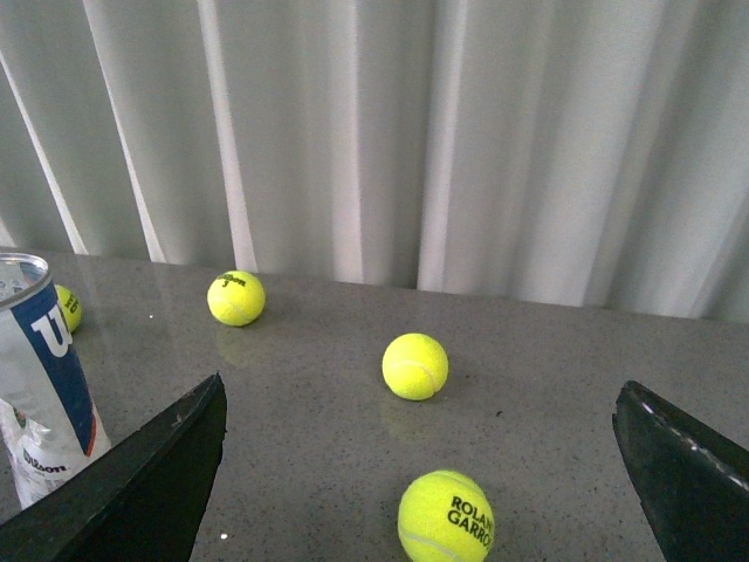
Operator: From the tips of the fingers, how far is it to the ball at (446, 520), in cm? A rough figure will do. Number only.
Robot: 26
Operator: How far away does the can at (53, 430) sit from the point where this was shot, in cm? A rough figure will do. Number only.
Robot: 28
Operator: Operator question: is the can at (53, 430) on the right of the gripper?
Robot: No
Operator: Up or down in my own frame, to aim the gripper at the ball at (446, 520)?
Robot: down
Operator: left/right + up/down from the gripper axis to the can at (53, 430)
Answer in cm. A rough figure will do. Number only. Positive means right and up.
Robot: -21, -15
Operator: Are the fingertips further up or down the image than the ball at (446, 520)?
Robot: Up
